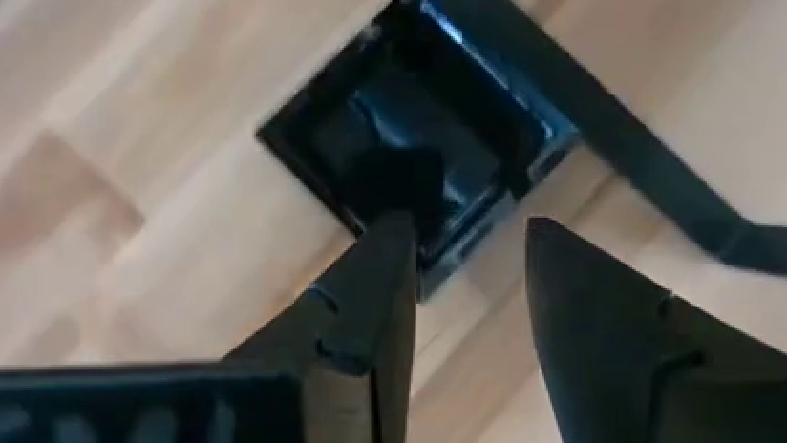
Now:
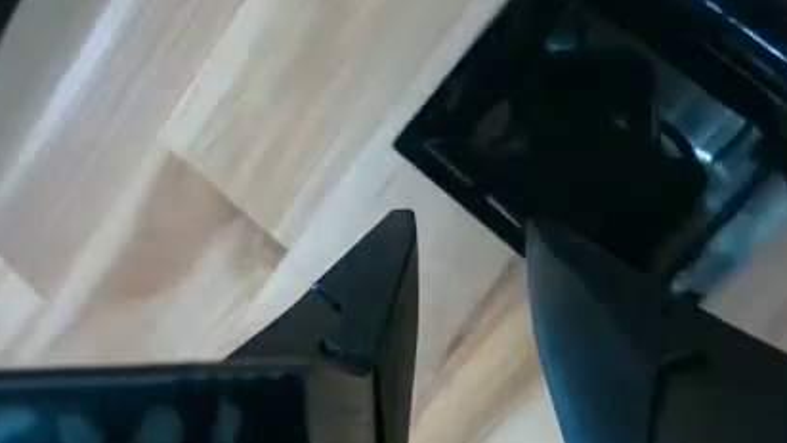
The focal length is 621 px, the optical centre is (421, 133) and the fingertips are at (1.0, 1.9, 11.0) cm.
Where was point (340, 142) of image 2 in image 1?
[207, 134]
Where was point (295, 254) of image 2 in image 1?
[152, 224]
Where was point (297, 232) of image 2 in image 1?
[156, 205]
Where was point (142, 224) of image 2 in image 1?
[3, 191]
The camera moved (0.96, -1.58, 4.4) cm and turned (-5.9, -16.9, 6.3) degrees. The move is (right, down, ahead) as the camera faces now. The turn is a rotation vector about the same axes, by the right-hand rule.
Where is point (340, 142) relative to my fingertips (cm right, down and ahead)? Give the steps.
Same point in image 1: (207, 134)
Lens distortion: small
With the camera's turn undone = (207, 134) rotated by (5.9, 16.9, -6.3) degrees = (395, 84)
Disparity in y = 84 - 142 = -58 px
Pixels from centre = 84 - 133 = -49 px
Depth = (focal length * move down - pixels from centre * move ahead) / disparity = (621 * (-1.58) - (-49) * 4.4) / (-58) = (-981.18 - (-215.6)) / (-58) = -765.58 / (-58) = 13.2 cm
Right of the camera = (x - centre x) * depth / focal length = (340 - 421) * 13.2 / 621 = -1.7 cm
Down from the camera = (y - centre y) * depth / focal length = (142 - 133) * 13.2 / 621 = 0.2 cm
From the fingertips = (right, down, depth) - fingertips = (-1.7, 0.2, 13.2) - (1.0, 1.9, 11.0) = (-2.7, -1.7, 2.2) cm
Between the fingers? no
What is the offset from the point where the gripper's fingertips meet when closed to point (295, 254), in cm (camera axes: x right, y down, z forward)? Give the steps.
Same point in image 1: (152, 224)
Lens distortion: small
With the camera's turn undone = (152, 224) rotated by (5.9, 16.9, -6.3) degrees = (359, 172)
Disparity in y = 172 - 254 = -82 px
Pixels from centre = 172 - 133 = 39 px
Depth = (focal length * move down - pixels from centre * move ahead) / disparity = (621 * (-1.58) - 39 * 4.4) / (-82) = (-981.18 - 171.6) / (-82) = -1152.78 / (-82) = 14.1 cm
Right of the camera = (x - centre x) * depth / focal length = (295 - 421) * 14.1 / 621 = -2.9 cm
Down from the camera = (y - centre y) * depth / focal length = (254 - 133) * 14.1 / 621 = 2.7 cm
From the fingertips = (right, down, depth) - fingertips = (-2.9, 2.7, 14.1) - (1.0, 1.9, 11.0) = (-3.9, 0.8, 3.1) cm
Between the fingers? no
